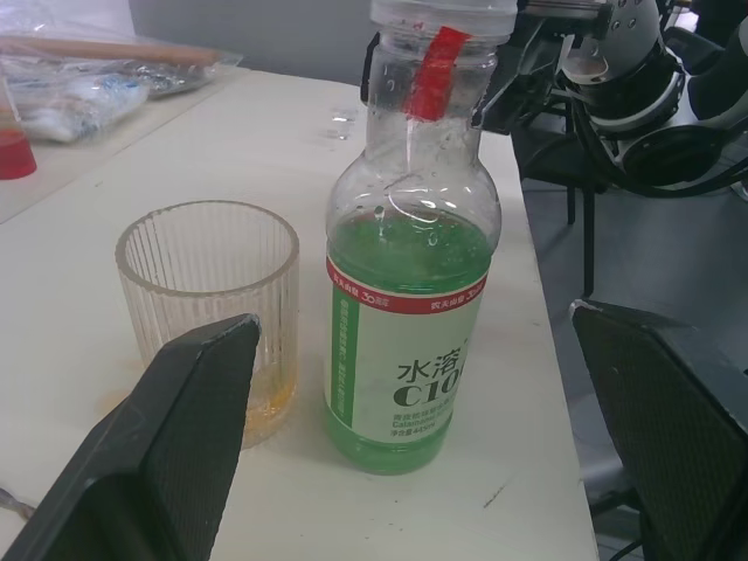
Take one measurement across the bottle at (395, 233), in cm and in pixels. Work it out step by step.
Real size: about 5.8 cm
Endpoints: (328, 229), (497, 241)
Apparent size = sqrt((497 - 328)^2 + (241 - 229)^2) = 169 px
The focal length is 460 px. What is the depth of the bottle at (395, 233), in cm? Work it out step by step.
Distance = focal length * real size / apparent size = 460 * 5.8 / 169 = 15.8 cm
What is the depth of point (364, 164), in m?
0.154
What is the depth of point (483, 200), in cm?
15.4
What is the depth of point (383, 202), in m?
0.147
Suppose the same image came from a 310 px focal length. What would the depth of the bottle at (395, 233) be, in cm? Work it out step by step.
Distance = focal length * real size / apparent size = 310 * 5.8 / 169 = 10.6 cm
